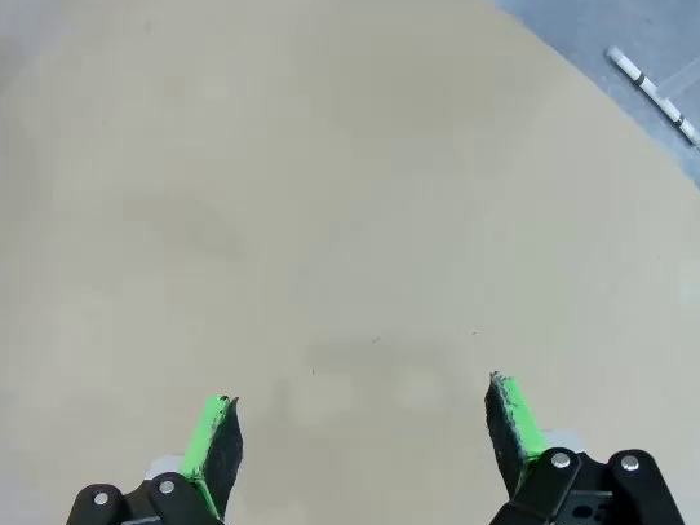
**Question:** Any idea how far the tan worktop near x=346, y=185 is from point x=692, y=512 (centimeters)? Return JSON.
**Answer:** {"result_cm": 39.5}

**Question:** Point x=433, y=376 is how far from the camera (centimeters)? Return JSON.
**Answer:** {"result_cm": 26.9}

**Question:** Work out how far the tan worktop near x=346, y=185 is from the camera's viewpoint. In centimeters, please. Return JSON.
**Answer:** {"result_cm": 27.9}

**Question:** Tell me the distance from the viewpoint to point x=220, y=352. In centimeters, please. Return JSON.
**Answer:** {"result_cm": 25.5}

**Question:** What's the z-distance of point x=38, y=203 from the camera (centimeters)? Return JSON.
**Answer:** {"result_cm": 25.2}

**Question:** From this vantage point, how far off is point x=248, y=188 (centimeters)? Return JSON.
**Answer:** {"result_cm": 27.1}

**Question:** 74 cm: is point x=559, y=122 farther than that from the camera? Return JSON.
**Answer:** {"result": false}

